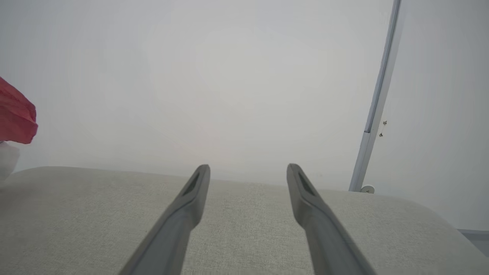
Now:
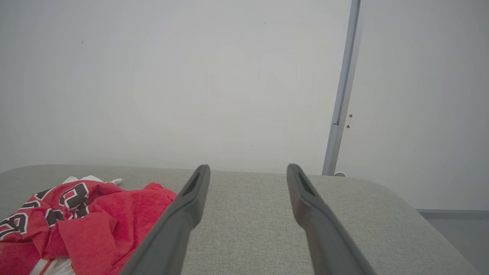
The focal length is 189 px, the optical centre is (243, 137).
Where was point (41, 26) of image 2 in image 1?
[51, 21]
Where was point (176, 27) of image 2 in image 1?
[192, 21]
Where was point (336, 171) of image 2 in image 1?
[363, 184]
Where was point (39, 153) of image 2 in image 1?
[49, 152]
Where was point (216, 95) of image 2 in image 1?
[233, 96]
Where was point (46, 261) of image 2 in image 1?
out of view
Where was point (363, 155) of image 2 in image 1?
[396, 167]
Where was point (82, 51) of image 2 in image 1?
[92, 47]
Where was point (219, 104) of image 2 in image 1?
[235, 106]
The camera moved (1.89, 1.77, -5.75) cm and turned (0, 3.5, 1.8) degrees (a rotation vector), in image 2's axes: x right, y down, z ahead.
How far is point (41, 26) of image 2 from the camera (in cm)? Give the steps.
Match in image 1: (51, 21)
Lens distortion: too large to triangulate
Depth ≈ 52.8 cm
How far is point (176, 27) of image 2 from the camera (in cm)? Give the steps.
Match in image 1: (192, 21)
Lens distortion: small
Corrected for the turn = (192, 21) rotated by (0, -3.5, -1.8) degrees = (176, 21)
Parallax in y = 21 - 27 = -6 px, too small to triangulate
Depth ≈ 52.5 cm
